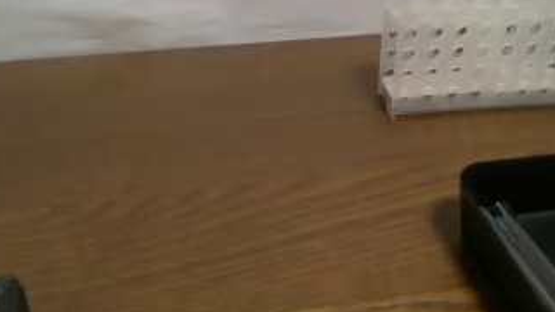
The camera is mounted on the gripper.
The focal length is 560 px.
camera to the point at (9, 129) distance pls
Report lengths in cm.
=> 49.3
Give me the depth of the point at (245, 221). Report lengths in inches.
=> 15.2
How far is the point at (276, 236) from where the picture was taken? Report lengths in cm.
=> 37.3
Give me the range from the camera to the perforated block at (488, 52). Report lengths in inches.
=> 18.6
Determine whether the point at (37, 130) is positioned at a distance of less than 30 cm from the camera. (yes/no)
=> No
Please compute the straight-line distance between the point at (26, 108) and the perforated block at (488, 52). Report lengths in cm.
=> 41.7
